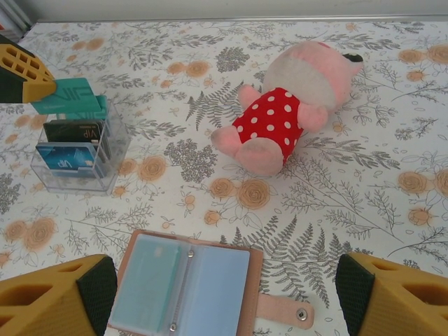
fingertips to the wallet at pixel [190, 290] ... 21.9 cm
left/right shift for the teal card at pixel [71, 94] ... left 19.9 cm
forward reach from fingertips to the teal card at pixel [71, 94] ... 29.0 cm
TCP lateral offset to the pink plush at pixel [294, 105] ... right 7.7 cm
axial distance tip to the pink plush at pixel [294, 105] ... 23.7 cm
